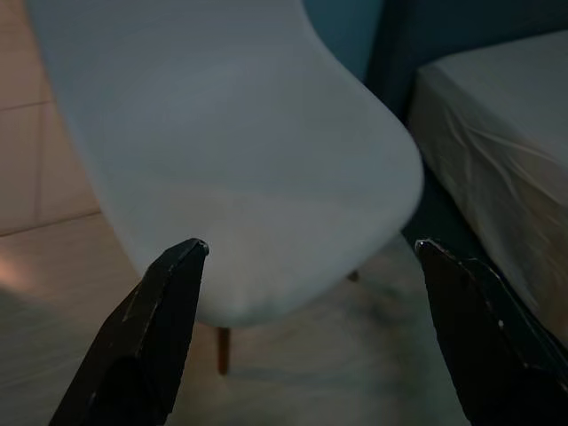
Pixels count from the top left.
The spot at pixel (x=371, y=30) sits 0.796 metres from the camera.
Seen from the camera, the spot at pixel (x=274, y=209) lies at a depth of 0.460 metres.
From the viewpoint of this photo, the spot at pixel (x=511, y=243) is 0.616 metres away.
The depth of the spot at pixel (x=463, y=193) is 0.722 metres.
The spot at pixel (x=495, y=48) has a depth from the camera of 0.795 metres.
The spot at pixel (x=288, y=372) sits 0.794 metres from the camera.
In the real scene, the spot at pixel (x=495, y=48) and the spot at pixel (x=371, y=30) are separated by 0.277 metres, point to point.
